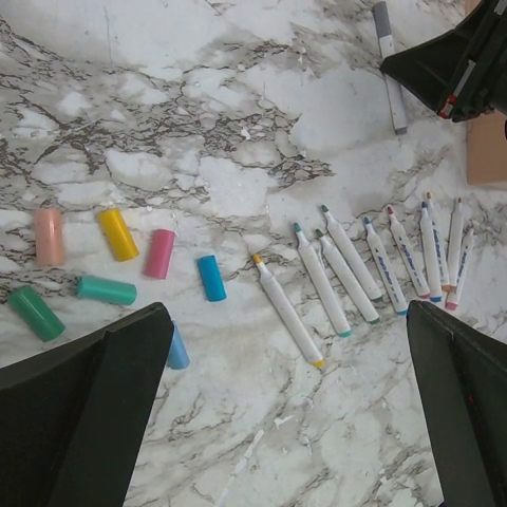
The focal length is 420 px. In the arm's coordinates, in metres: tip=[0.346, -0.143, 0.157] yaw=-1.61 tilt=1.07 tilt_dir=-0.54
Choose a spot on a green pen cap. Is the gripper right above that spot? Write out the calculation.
Green pen cap: pixel (25, 301)
Going straight down, the gripper lands at: (144, 291)
Error right in the image ≈ -0.063 m
Error up in the image ≈ -0.001 m
Image right, in the arm's axes = (cos(yaw), sin(yaw)) = (cos(-1.61), sin(-1.61)) = (-0.039, -0.999)
Image up, in the arm's axes = (-sin(yaw), cos(yaw)) = (0.999, -0.039)
Move = error right × image right + error up × image up = -0.063 × (-0.039, -0.999) + (-0.001) × (0.999, -0.039) = (0.001, 0.063) m
Target = tip + move = (0.346, -0.143) + (0.001, 0.063) = (0.347, -0.080) m
Length of the move = √(0.001² + 0.063²) = 0.063 m
Lined up (within 0.02 m)? 0.063 ≥ 0.02, so no
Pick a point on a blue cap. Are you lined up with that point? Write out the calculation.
Blue cap: pixel (211, 277)
Going straight down, the gripper lands at: (144, 291)
Error right in the image ≈ 0.042 m
Error up in the image ≈ 0.008 m
Image right, in the arm's axes = (cos(yaw), sin(yaw)) = (cos(-1.61), sin(-1.61)) = (-0.039, -0.999)
Image up, in the arm's axes = (-sin(yaw), cos(yaw)) = (0.999, -0.039)
Move = error right × image right + error up × image up = 0.042 × (-0.039, -0.999) + 0.008 × (0.999, -0.039) = (0.006, -0.042) m
Target = tip + move = (0.346, -0.143) + (0.006, -0.042) = (0.352, -0.185) m
Length of the move = √(0.006² + (-0.042)²) = 0.042 m
Lined up (within 0.02 m)? 0.042 ≥ 0.02, so no
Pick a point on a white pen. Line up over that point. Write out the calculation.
White pen: pixel (269, 284)
Going straight down, the gripper lands at: (144, 291)
Error right in the image ≈ 0.090 m
Error up in the image ≈ 0.001 m
Image right, in the arm's axes = (cos(yaw), sin(yaw)) = (cos(-1.61), sin(-1.61)) = (-0.039, -0.999)
Image up, in the arm's axes = (-sin(yaw), cos(yaw)) = (0.999, -0.039)
Move = error right × image right + error up × image up = 0.090 × (-0.039, -0.999) + 0.001 × (0.999, -0.039) = (-0.003, -0.090) m
Target = tip + move = (0.346, -0.143) + (-0.003, -0.090) = (0.343, -0.233) m
Length of the move = √((-0.003)² + (-0.090)²) = 0.090 m
Lined up before the move (within 0.02 m)? 0.090 ≥ 0.02, so no
